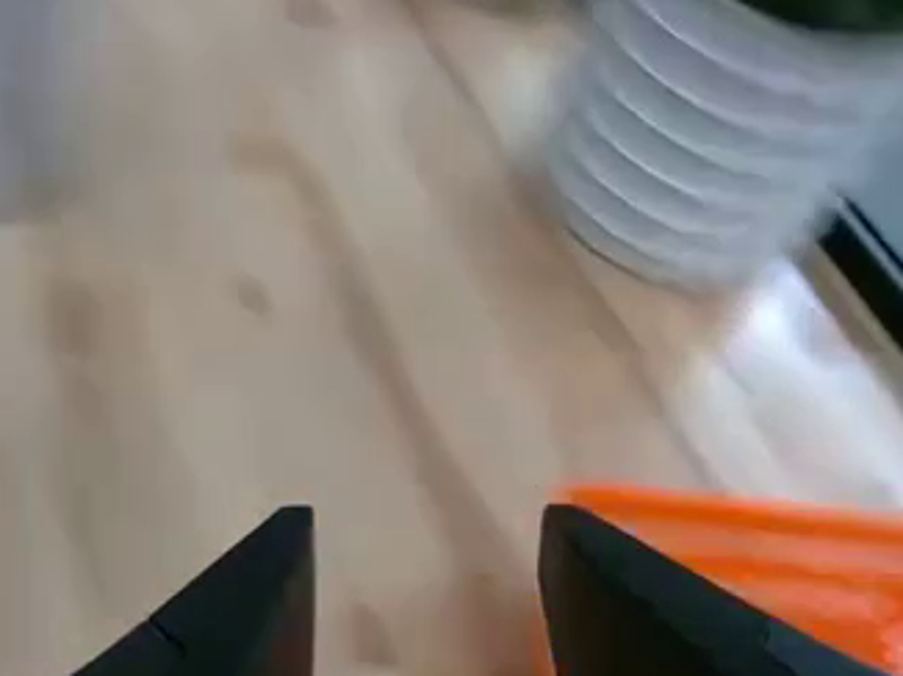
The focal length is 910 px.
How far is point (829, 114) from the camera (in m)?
0.316
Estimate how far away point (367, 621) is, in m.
0.291
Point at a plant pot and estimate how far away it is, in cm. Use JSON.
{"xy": [732, 112], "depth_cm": 32.4}
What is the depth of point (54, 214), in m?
0.368
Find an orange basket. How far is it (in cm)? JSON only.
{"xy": [898, 588], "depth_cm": 28.3}
